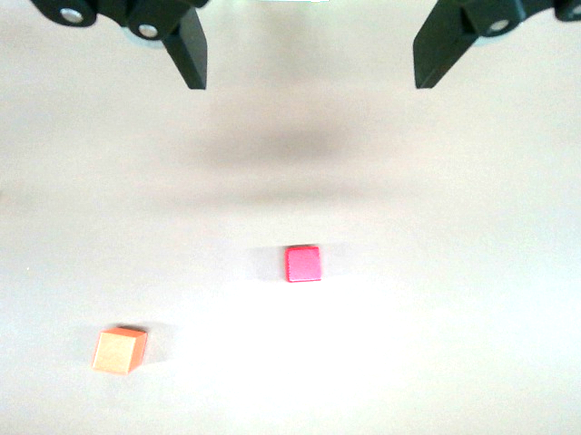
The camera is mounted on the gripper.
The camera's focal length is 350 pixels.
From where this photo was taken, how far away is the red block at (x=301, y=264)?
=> Approximately 51.3 centimeters.
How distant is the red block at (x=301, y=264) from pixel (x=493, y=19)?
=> Approximately 43.4 centimeters.
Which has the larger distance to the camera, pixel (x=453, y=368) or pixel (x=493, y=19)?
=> Pixel (x=453, y=368).
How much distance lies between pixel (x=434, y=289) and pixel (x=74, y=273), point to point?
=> Approximately 56.8 centimeters.
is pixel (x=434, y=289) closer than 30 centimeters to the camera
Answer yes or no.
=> No.
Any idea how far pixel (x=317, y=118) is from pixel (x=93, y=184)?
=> Approximately 38.7 centimeters.
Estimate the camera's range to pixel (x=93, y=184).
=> Approximately 57.0 centimeters.
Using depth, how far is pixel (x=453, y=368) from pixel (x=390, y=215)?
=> Approximately 25.6 centimeters.
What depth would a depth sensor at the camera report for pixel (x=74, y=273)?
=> Approximately 54.2 centimeters.
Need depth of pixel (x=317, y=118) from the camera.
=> Approximately 60.9 centimeters.
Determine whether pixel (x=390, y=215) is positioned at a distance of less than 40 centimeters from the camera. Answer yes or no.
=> No.
